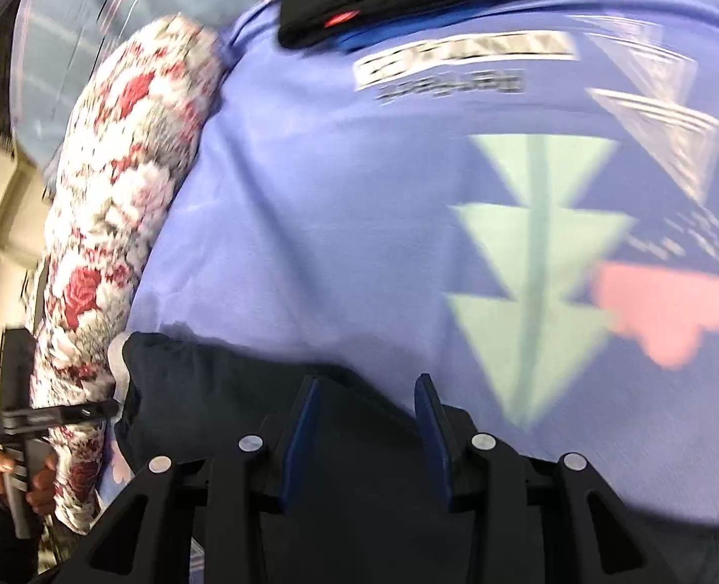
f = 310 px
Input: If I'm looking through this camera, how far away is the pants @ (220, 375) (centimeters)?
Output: 21 centimeters
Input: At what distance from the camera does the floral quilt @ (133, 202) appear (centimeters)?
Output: 33 centimeters
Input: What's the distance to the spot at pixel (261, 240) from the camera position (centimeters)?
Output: 24 centimeters
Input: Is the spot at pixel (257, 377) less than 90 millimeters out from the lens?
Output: nope
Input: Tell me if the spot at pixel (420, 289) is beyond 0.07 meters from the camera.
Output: yep
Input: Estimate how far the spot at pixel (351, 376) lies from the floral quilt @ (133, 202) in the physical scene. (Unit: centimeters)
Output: 38 centimeters
